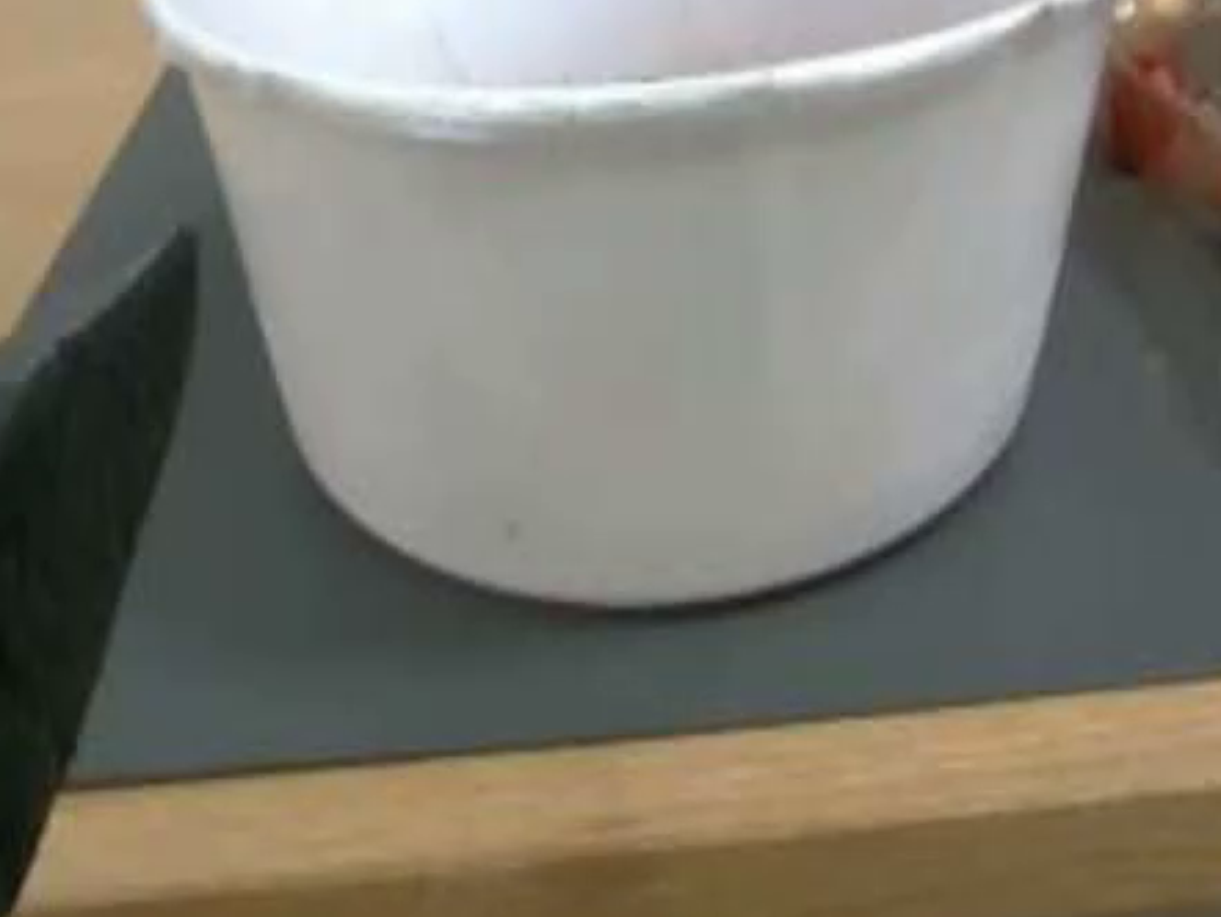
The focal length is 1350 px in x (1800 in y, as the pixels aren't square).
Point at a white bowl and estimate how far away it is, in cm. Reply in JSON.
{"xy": [639, 310], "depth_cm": 24.1}
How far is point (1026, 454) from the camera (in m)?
0.314
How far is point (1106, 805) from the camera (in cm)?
24.4
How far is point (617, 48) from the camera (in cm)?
42.0
